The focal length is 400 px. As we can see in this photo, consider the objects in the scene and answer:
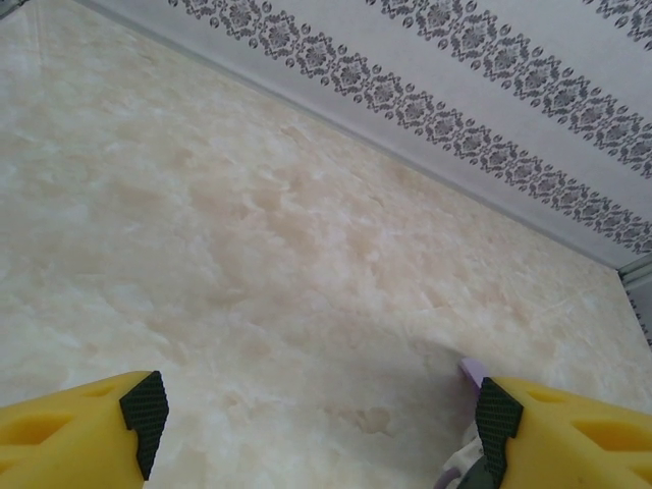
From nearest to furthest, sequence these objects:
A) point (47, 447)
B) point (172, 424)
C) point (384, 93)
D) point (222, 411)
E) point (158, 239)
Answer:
1. point (47, 447)
2. point (172, 424)
3. point (222, 411)
4. point (158, 239)
5. point (384, 93)

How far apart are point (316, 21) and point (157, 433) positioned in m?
0.59

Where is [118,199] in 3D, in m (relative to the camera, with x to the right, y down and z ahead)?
(-0.202, -0.049, 0.402)

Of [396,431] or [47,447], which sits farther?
[396,431]

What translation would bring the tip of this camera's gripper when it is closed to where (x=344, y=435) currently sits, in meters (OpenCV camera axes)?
(0.023, 0.144, 0.285)

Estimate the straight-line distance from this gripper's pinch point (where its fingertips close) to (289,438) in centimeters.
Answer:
29.4

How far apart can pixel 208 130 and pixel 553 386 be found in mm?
580

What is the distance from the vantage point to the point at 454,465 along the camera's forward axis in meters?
0.31

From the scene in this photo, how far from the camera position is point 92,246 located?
0.36m

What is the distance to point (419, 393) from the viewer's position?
44.2cm

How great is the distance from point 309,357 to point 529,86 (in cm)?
51.7

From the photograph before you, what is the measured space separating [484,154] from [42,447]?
740mm

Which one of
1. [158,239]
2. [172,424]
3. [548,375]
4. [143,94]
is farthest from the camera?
[548,375]

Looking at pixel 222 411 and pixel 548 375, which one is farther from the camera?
pixel 548 375

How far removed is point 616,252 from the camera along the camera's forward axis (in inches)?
33.31

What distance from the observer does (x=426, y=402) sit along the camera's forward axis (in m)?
0.44

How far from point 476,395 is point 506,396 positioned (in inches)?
17.67

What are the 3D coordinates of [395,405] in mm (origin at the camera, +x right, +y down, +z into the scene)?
(80, 166, 420)

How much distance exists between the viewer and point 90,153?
41.6cm

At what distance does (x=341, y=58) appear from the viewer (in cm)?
59.2

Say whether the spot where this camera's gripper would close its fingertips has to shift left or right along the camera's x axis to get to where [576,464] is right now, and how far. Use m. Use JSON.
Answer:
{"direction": "right", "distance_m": 0.039}

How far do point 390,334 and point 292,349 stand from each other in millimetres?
128

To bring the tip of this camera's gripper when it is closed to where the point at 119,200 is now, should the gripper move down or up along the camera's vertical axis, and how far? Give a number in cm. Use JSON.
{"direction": "up", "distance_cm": 8.3}

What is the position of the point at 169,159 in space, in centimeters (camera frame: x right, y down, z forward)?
(-17.2, -10.2, 45.9)

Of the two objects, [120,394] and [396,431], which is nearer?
[120,394]

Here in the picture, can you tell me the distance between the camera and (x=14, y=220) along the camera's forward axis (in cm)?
34.6

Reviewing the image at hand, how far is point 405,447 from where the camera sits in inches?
15.74
